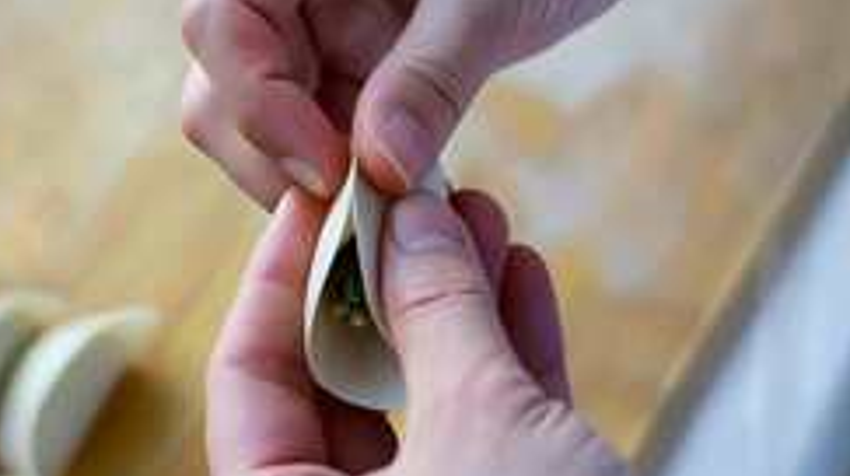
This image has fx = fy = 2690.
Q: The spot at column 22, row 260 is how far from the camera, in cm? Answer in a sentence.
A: The spot at column 22, row 260 sits 85.0 centimetres from the camera.
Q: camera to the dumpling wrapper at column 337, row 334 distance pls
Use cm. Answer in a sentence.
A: Along the camera's viewing axis, the dumpling wrapper at column 337, row 334 is 69.2 centimetres out.
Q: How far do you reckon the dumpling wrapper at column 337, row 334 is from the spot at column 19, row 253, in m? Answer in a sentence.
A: The vector from the dumpling wrapper at column 337, row 334 to the spot at column 19, row 253 has a length of 0.190 metres.
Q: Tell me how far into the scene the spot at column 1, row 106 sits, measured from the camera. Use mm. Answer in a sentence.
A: In this image, the depth of the spot at column 1, row 106 is roughly 885 millimetres.
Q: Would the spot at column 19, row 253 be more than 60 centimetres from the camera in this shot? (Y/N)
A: Y
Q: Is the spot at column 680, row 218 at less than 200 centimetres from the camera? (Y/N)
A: Y
